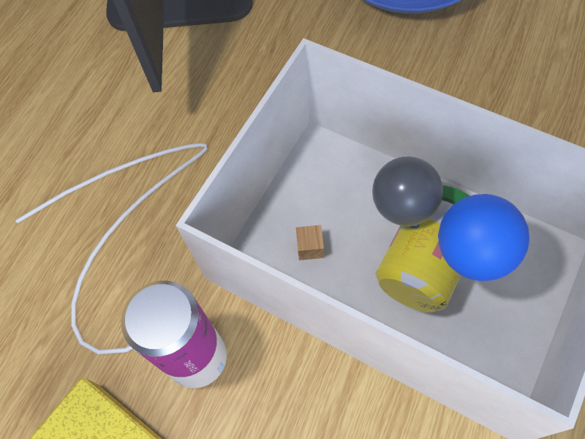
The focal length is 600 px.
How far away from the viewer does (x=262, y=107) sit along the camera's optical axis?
1.599 feet

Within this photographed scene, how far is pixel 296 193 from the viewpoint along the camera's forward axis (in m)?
0.584

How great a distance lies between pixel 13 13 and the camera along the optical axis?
0.709 metres

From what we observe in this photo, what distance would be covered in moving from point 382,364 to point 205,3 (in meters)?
0.452

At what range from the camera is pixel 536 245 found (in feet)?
1.797

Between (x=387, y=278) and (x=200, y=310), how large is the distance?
0.525 ft

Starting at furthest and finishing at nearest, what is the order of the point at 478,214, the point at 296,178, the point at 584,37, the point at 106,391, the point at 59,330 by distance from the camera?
the point at 584,37 > the point at 296,178 > the point at 59,330 > the point at 106,391 > the point at 478,214

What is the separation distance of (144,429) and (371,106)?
1.092 feet

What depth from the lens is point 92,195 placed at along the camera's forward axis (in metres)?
0.599

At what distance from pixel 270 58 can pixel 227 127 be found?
0.100 meters

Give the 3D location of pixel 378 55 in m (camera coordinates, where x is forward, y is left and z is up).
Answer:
(0.653, -0.094, 0.179)

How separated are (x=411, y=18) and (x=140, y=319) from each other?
46.4 cm

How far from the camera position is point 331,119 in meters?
0.593

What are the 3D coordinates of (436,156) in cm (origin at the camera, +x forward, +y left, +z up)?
(55.5, -13.4, 5.9)

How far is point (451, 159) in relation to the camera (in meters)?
0.548

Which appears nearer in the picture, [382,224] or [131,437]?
[131,437]

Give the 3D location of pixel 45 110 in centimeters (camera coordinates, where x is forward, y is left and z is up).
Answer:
(64.7, 26.7, 11.8)

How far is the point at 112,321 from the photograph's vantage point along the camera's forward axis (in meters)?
0.542

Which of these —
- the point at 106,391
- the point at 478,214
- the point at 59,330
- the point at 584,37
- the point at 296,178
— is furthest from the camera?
the point at 584,37

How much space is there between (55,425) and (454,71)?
510 mm

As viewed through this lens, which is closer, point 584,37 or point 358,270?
point 358,270

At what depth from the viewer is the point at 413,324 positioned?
523 millimetres
